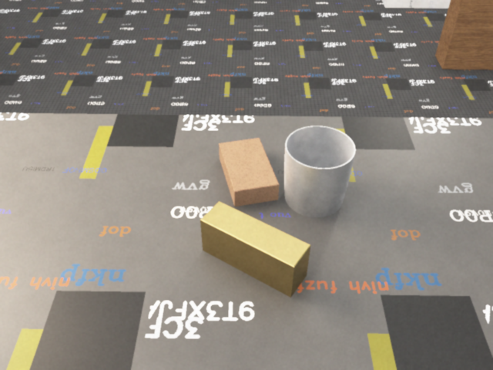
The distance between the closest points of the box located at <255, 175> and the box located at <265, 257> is 1.9 inches.
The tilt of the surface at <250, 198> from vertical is 0°.
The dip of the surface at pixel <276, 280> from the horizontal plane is 90°.
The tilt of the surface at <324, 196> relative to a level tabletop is 87°.
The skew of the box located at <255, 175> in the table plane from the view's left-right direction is 77°.
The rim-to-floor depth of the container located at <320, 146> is 3.3 inches.
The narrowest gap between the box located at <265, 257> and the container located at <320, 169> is 3.2 inches.
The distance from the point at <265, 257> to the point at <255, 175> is 6.2 inches.
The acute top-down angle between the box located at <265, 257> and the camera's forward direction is 57°.
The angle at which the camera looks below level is 42°.
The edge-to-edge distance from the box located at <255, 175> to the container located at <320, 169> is 0.3 inches.
